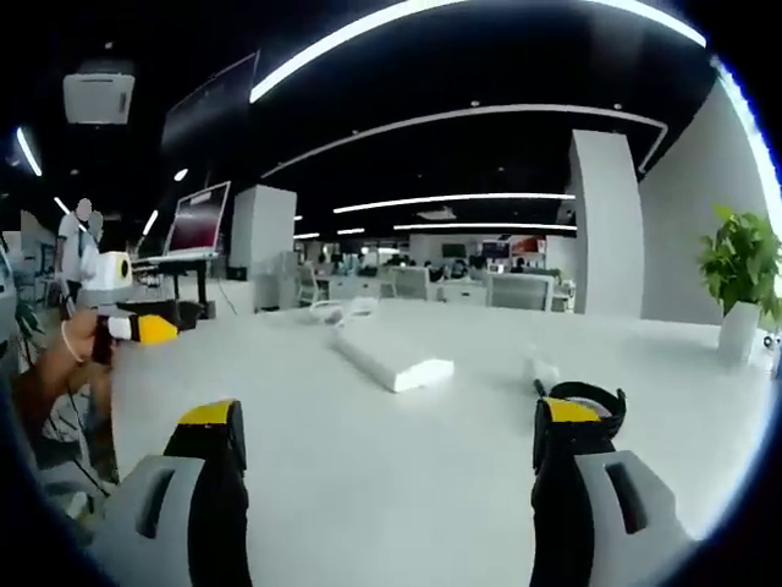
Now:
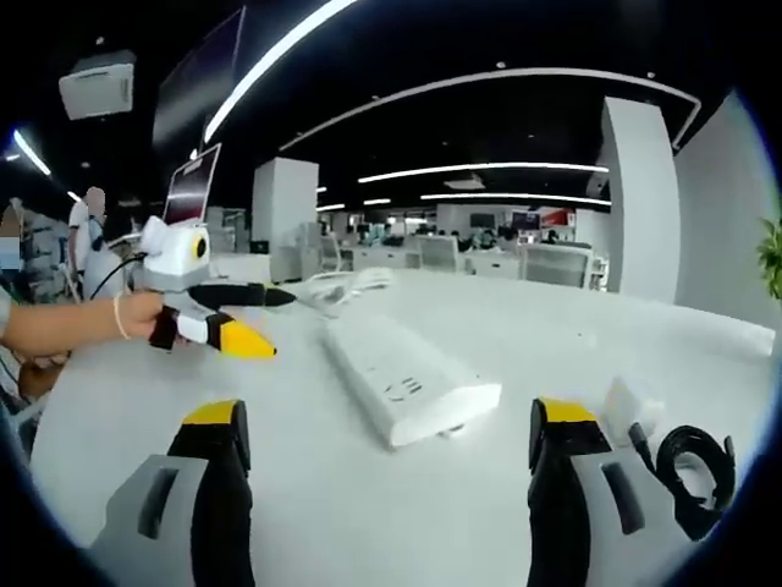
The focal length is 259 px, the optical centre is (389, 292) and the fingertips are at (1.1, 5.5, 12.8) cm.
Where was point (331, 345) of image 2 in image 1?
[343, 351]
